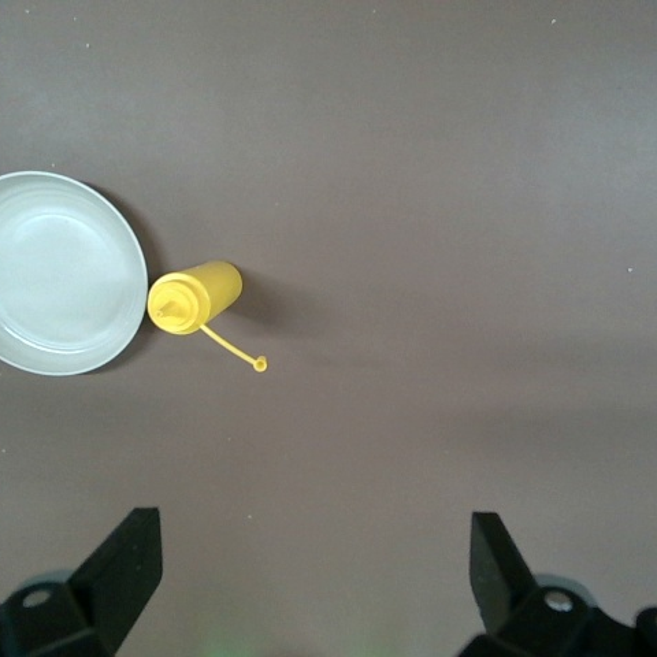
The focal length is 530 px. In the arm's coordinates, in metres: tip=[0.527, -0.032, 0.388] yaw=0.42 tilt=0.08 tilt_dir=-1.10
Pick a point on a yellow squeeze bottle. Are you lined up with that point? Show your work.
Yellow squeeze bottle: at (189, 297)
Going straight down, the gripper lands at: (339, 316)
Gap right in the picture ≈ -0.108 m
Gap up in the picture ≈ 0.041 m
Picture right, in the arm's axes = (cos(yaw), sin(yaw)) = (cos(0.42), sin(0.42)) = (0.913, 0.408)
Picture up, in the arm's axes = (-sin(yaw), cos(yaw)) = (-0.408, 0.913)
Move = gap right * picture right + gap up * picture up = -0.108 * (0.913, 0.408) + 0.041 * (-0.408, 0.913) = (-0.115, -0.007) m
Goal = tip + move = (0.527, -0.032) + (-0.115, -0.007) = (0.412, -0.039) m
Length of the move = sqrt((-0.115)^2 + (-0.007)^2) = 0.115 m
Lined up (within 0.02 m)? 0.115 >= 0.02, so no
